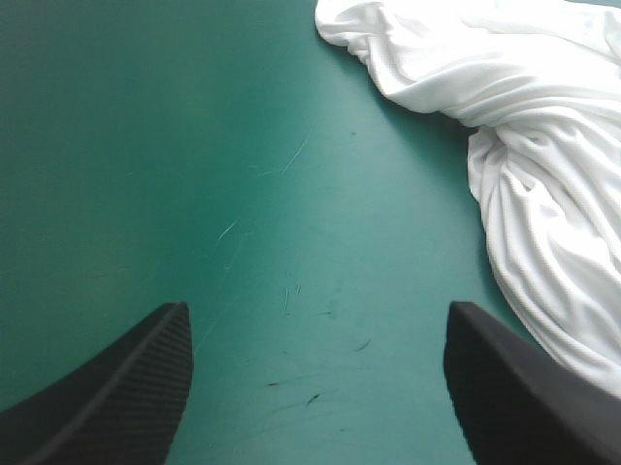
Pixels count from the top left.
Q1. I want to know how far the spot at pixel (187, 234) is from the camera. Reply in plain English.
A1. The depth of the spot at pixel (187, 234) is 26.8 cm.

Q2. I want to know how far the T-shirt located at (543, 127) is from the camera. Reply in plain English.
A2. The depth of the T-shirt located at (543, 127) is 26.5 cm.

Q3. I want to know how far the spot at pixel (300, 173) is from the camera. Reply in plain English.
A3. The depth of the spot at pixel (300, 173) is 29.8 cm.

